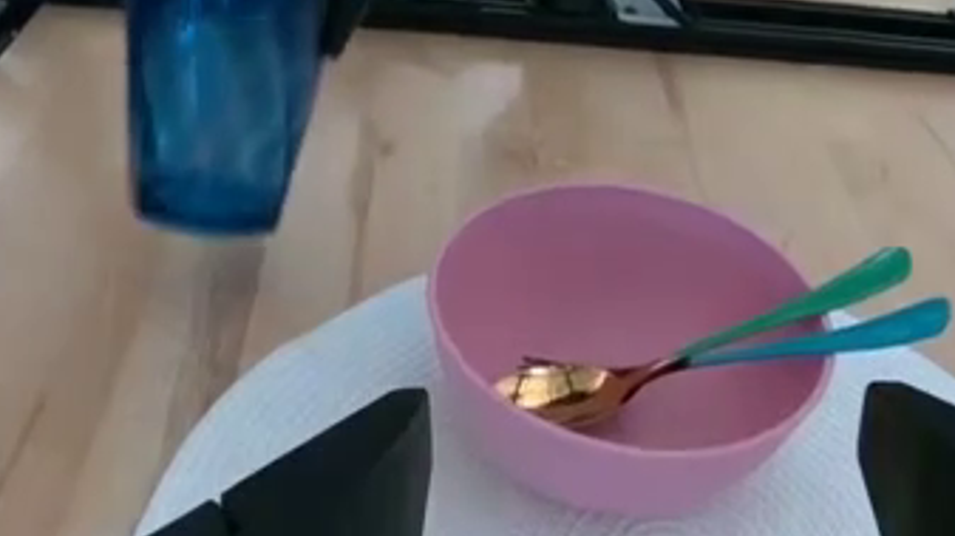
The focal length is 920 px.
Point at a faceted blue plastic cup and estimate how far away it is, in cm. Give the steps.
Position in the image: (225, 4)
Edges: (128, 85), (315, 85)
Size in pixels = 315 - 128 = 187 px
Actual size ≈ 7.3 cm
Distance = focal length × actual size / size in pixels = 920 × 7.3 / 187 = 35.9 cm
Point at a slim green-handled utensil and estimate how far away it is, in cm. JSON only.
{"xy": [879, 273], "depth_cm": 33.6}
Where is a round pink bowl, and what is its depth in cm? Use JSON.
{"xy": [590, 273], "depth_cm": 40.2}
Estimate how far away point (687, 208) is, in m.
0.390
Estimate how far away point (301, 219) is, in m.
0.467
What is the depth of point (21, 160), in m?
0.475
